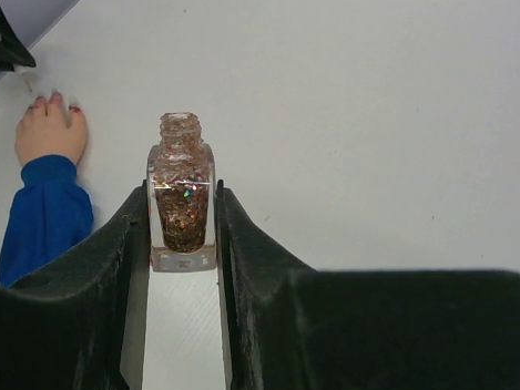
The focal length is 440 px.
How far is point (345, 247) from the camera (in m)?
0.376
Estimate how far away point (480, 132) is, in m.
0.403
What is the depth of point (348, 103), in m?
0.464
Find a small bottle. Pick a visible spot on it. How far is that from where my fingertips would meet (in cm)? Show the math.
Where the fingertips would meet: pixel (185, 199), depth: about 14.9 cm
Small bottle: pixel (180, 166), depth: about 12.2 cm
Ahead = object depth - fingertip depth = 12.2 - 14.9 = -2.7 cm
Right of the fingertips: about 0.0 cm
Down from the fingertips: about -1.3 cm
Total distance = sqrt(ahead^2 + right^2 + down^2) = sqrt((-2.7)^2 + 0.0^2 + (-1.3)^2) = 3.0 cm
